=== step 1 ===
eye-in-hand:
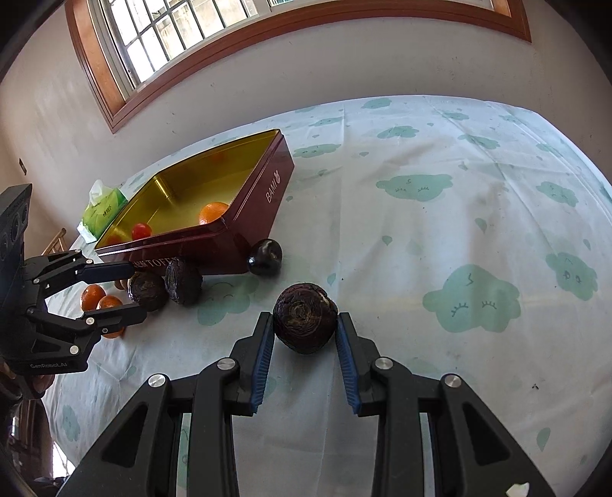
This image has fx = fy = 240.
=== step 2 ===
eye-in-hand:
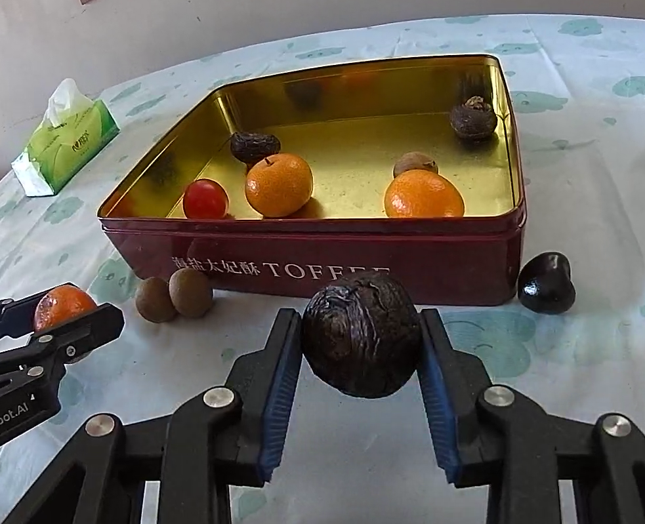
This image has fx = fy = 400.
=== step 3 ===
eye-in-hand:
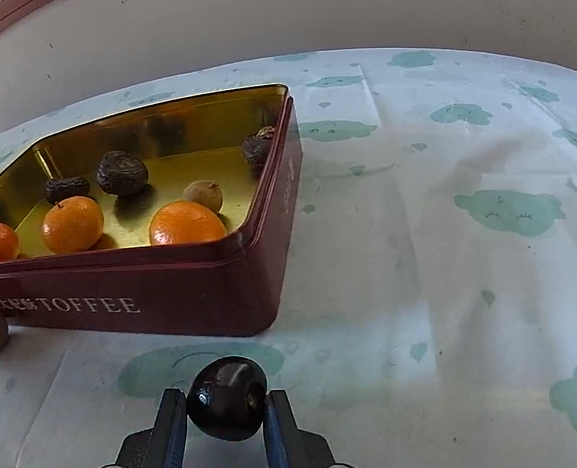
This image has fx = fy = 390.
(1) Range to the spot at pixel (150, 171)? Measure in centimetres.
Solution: Close to 29.9 cm.
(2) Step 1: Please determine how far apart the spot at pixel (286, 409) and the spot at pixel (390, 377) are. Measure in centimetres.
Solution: ~6.7 cm
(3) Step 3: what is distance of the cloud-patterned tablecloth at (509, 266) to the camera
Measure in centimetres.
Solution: Roughly 17.0 cm.
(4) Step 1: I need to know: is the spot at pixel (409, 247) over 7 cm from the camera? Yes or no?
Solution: Yes.
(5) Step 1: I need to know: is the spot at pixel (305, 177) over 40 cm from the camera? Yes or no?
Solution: No.
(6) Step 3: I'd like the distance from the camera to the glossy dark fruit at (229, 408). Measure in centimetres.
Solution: Roughly 10.5 cm.
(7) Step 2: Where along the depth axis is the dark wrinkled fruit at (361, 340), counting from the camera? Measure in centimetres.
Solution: Maybe 10.4 cm.
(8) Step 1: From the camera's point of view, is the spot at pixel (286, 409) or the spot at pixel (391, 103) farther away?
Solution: The spot at pixel (391, 103) lies farther out.
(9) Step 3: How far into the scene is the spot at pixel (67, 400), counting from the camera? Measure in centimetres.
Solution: That's 14.2 cm.
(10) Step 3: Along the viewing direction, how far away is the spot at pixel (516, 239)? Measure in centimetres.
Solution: About 18.5 cm from the camera.
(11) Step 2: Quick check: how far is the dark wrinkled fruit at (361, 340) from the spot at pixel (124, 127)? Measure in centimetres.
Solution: Around 52.6 cm, point to point.
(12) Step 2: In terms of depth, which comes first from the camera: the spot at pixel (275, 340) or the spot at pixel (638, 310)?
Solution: Closer: the spot at pixel (275, 340)
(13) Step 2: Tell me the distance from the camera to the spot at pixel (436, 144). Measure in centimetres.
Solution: It's roughly 26.3 cm from the lens.
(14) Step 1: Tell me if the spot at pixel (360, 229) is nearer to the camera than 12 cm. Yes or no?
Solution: No.
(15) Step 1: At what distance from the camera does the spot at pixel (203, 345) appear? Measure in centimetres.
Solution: The camera is 14.6 cm from the spot at pixel (203, 345).
